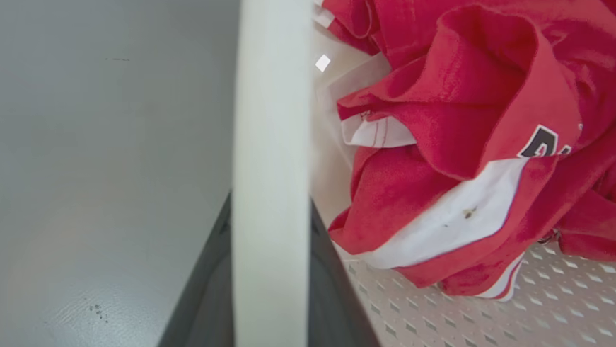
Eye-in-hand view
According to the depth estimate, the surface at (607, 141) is 17.9 centimetres from the camera.
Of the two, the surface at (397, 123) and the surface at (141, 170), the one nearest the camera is the surface at (397, 123).
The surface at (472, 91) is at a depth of 14.4 centimetres.
